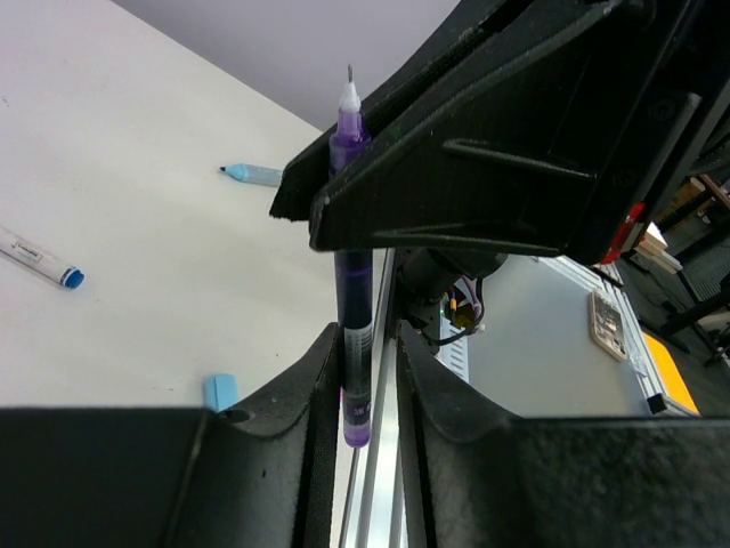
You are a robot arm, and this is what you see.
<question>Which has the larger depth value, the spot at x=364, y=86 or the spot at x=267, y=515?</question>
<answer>spot at x=364, y=86</answer>
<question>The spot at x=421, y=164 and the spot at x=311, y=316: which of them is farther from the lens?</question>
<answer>spot at x=311, y=316</answer>
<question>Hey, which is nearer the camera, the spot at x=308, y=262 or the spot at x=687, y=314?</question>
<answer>spot at x=308, y=262</answer>
